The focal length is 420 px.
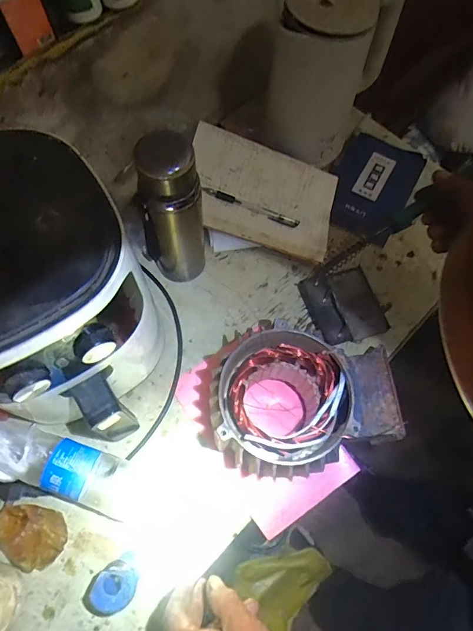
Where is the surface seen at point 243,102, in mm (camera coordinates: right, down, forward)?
(13, -406, 793)

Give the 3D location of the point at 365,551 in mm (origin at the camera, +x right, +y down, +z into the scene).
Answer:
(351, 641, 1129)

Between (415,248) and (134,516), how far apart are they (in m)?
0.563

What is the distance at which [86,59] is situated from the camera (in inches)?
19.59

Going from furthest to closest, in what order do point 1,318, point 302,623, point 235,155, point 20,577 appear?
point 302,623
point 235,155
point 20,577
point 1,318

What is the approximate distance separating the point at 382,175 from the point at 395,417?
448 mm

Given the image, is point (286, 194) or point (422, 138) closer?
point (286, 194)

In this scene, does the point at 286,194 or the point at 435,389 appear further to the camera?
the point at 435,389

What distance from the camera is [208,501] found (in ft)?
1.740

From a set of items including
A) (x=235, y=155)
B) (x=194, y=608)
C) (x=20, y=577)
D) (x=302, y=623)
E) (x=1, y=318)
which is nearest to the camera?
(x=1, y=318)

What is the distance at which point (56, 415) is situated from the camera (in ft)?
1.812

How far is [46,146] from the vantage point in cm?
39.0

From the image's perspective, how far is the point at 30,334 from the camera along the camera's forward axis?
32.6 cm

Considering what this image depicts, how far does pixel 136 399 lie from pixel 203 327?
5.50 inches

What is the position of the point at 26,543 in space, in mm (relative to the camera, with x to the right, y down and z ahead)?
(-231, 250, 455)

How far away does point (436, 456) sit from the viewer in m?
1.182

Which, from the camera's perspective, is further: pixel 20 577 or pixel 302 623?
pixel 302 623

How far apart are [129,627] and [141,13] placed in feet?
2.402

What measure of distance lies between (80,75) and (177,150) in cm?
18.5

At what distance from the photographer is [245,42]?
65.7 centimetres

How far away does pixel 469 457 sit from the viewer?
3.805 ft

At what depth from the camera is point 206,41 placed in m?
0.615

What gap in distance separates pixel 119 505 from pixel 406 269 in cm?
53.2
